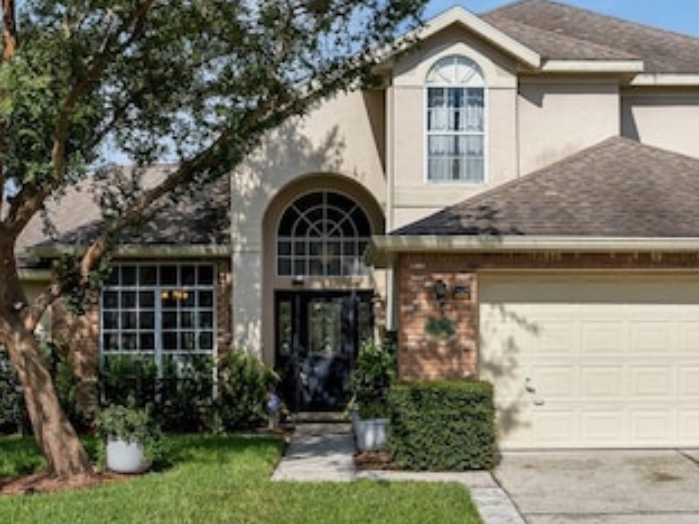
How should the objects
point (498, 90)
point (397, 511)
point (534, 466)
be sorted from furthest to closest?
point (498, 90) > point (534, 466) > point (397, 511)

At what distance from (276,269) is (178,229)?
177cm

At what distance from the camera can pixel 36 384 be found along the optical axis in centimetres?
1172

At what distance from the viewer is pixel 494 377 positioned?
12863 mm

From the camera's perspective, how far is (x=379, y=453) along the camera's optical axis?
12577 millimetres

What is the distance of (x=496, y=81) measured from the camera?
601 inches

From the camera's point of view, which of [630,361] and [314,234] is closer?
[630,361]

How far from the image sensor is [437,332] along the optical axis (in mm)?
12515

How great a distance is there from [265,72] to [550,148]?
5717 mm

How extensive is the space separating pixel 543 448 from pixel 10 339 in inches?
254

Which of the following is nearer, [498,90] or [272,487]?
[272,487]

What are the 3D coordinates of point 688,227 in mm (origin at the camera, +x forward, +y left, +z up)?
(12521, -4205, 428)

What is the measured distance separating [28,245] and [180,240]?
122 inches

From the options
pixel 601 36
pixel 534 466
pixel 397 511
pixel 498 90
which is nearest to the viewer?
pixel 397 511

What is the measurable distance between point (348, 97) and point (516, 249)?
16.9 ft

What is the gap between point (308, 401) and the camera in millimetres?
17485

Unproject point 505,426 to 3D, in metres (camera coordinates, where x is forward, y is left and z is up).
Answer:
(12.92, -1.95, -2.05)

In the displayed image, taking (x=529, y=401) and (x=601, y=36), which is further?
(x=601, y=36)

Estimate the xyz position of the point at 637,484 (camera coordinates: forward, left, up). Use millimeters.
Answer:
(10867, -3043, -2347)

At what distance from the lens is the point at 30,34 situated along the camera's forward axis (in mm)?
10907

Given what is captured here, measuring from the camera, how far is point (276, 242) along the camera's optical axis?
17.5 m

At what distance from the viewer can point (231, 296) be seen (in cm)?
1639

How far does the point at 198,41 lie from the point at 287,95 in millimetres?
1210
